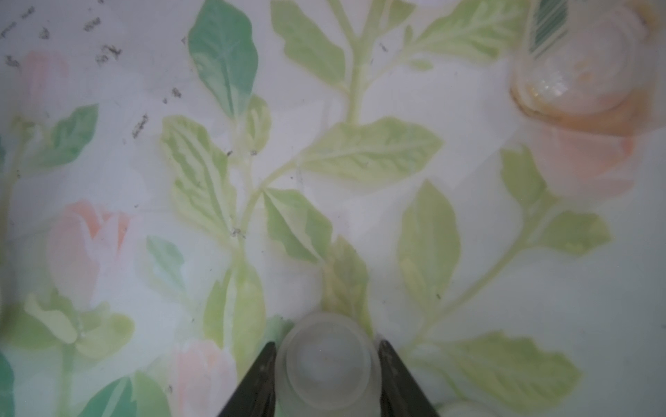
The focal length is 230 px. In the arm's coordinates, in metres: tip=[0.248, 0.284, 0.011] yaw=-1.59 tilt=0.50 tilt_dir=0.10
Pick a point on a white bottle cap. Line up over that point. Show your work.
White bottle cap: at (326, 364)
Spot straight below the gripper: (328, 351)
Offset right in the image ≈ -0.001 m
Offset up in the image ≈ -0.003 m
Image right, in the arm's axes = (cos(yaw), sin(yaw)) = (cos(-1.59), sin(-1.59)) = (-0.019, -1.000)
Image up, in the arm's axes = (-sin(yaw), cos(yaw)) = (1.000, -0.019)
Move = offset right × image right + offset up × image up = -0.001 × (-0.019, -1.000) + (-0.003) × (1.000, -0.019) = (-0.003, 0.001) m
Goal = tip + move = (0.248, 0.284) + (-0.003, 0.001) = (0.245, 0.285) m
Length of the move = √((-0.003)² + 0.001²) = 0.003 m
Lined up before moving (within 0.02 m)? 0.003 < 0.02, so yes
